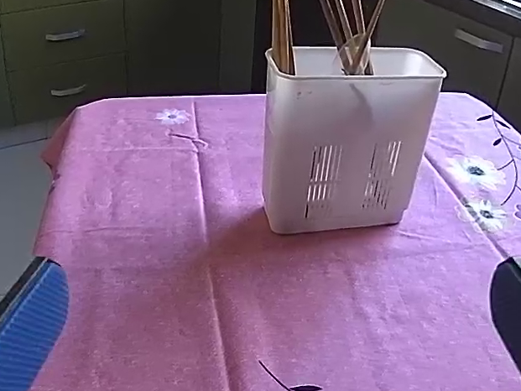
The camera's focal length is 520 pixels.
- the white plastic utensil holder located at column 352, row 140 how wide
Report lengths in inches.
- About 5.5 inches
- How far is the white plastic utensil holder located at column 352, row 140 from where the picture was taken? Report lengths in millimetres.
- About 421 millimetres
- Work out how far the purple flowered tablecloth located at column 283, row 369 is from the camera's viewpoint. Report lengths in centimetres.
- About 33.3 centimetres
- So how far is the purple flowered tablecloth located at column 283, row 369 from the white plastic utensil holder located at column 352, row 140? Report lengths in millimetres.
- About 190 millimetres
